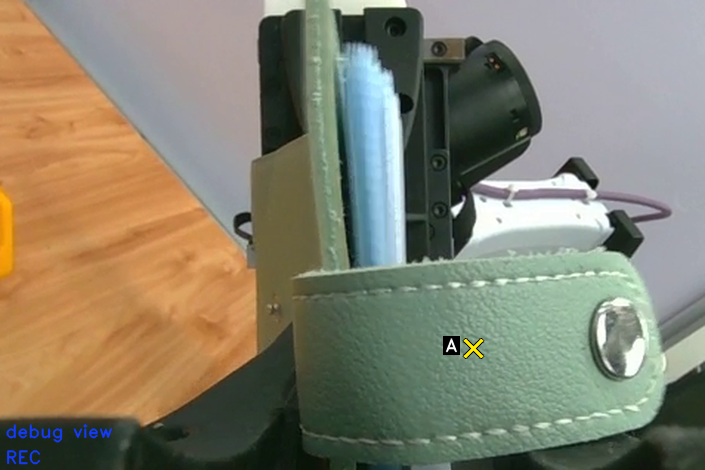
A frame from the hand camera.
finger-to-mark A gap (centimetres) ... 8.3
